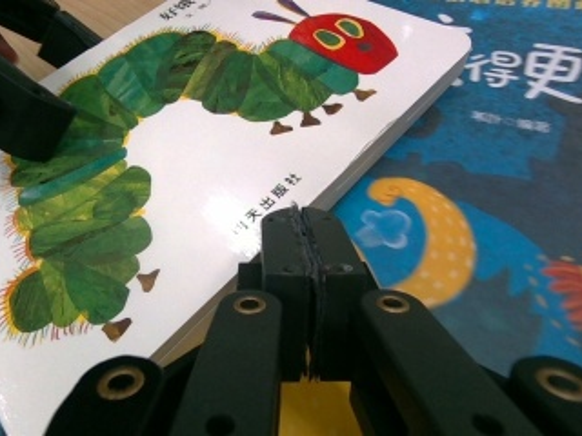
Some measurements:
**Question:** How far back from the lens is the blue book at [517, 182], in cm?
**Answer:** 12.0

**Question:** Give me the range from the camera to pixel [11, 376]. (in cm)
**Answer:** 8.5

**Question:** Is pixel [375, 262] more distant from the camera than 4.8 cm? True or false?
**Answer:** true

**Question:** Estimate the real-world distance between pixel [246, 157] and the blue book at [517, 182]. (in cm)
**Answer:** 8.0

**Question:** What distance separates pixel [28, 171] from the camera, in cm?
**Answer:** 12.5

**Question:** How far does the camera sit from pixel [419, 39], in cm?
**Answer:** 13.5

